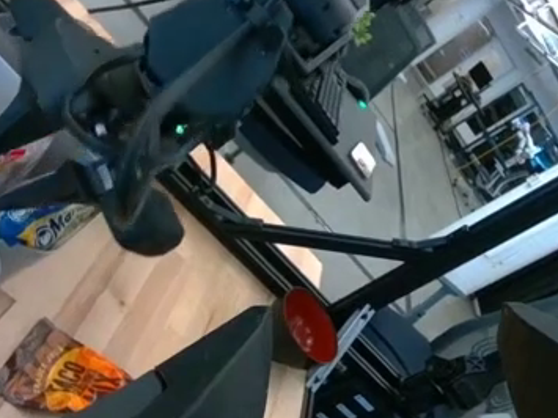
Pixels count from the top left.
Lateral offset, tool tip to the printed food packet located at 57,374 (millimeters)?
252 mm to the left
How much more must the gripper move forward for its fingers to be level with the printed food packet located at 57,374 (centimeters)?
26.5 cm
